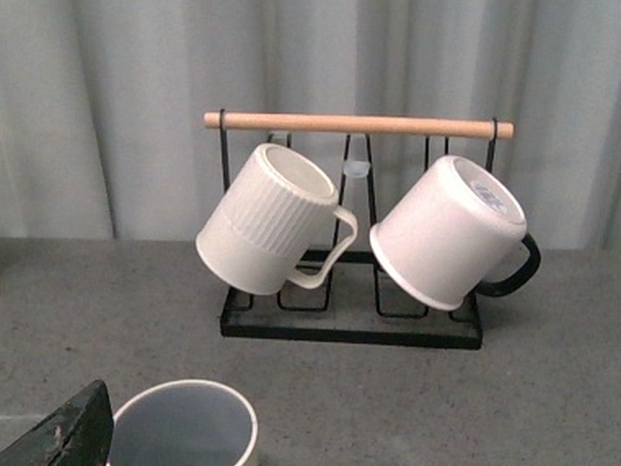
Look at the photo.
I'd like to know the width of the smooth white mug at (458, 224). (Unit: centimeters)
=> Approximately 10.9 cm.
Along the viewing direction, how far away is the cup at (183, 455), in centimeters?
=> Approximately 41.1 cm.
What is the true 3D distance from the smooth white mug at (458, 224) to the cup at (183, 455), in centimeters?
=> Approximately 24.4 cm.
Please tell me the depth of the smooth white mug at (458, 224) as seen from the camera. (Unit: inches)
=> Approximately 18.2 in.
